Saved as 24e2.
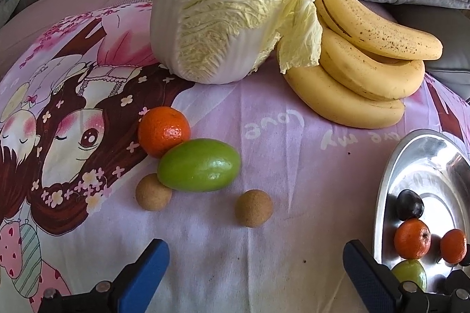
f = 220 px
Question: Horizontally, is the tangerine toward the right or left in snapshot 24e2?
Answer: left

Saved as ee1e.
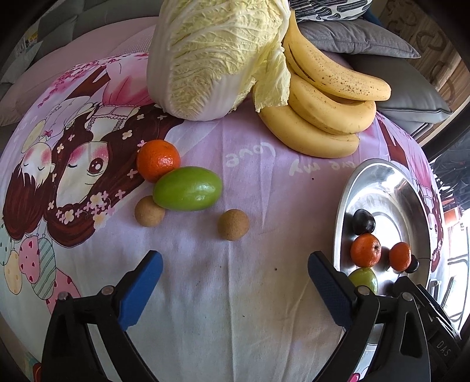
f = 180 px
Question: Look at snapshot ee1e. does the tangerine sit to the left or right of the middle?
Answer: left

